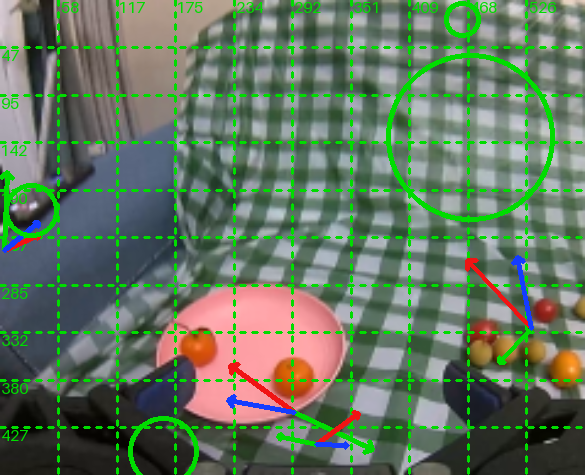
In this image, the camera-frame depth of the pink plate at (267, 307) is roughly 44.8 centimetres.
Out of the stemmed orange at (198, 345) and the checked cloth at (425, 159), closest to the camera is the stemmed orange.
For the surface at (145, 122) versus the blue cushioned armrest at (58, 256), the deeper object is the surface at (145, 122).
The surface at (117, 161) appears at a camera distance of 53.4 centimetres.
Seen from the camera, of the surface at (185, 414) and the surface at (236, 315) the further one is the surface at (236, 315).
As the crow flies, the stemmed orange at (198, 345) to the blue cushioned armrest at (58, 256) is 18.9 centimetres.
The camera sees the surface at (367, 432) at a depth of 30.1 centimetres.
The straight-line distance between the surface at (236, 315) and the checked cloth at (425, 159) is 41.5 centimetres.
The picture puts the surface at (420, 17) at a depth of 59.8 centimetres.
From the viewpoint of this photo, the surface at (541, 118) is 56.2 centimetres away.
